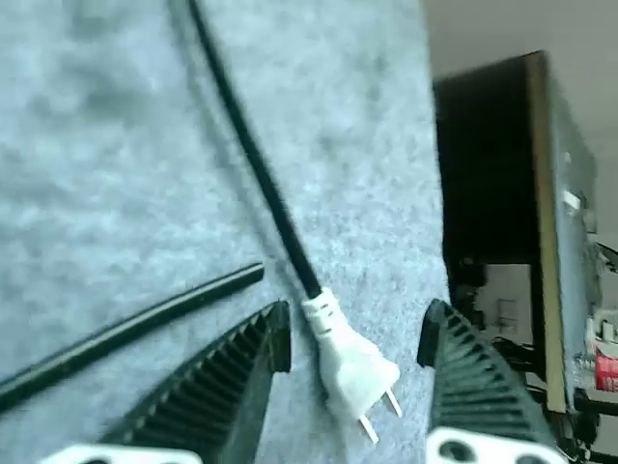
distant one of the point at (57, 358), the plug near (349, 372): plug near (349, 372)
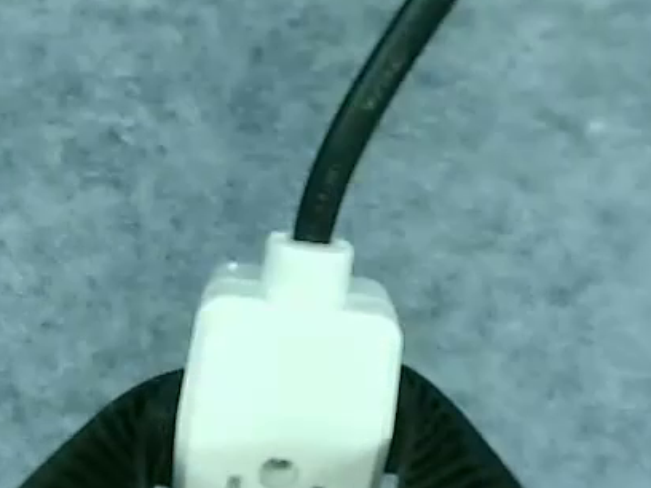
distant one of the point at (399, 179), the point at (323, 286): point at (399, 179)
